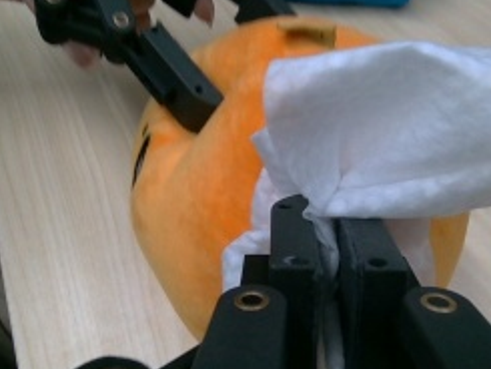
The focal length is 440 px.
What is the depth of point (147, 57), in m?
0.16
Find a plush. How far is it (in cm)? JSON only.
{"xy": [197, 169], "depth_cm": 13.3}
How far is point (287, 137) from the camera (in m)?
0.10
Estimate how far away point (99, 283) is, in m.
0.20
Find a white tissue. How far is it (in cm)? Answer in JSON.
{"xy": [415, 133], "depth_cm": 8.7}
